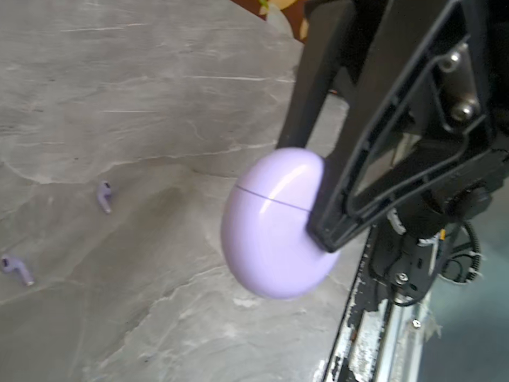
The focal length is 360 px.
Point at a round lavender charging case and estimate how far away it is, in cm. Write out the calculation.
Pixel: (276, 261)
Opposite edges: (265, 156), (288, 297)
Apparent span = sqrt((288 - 265)^2 + (297 - 156)^2) = 143 px
Real span ≈ 4.4 cm
Distance = focal length * real span / apparent span = 360 * 4.4 / 143 = 11.1 cm
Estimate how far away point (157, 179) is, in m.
0.408
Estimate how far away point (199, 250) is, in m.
0.377
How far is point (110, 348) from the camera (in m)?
0.305
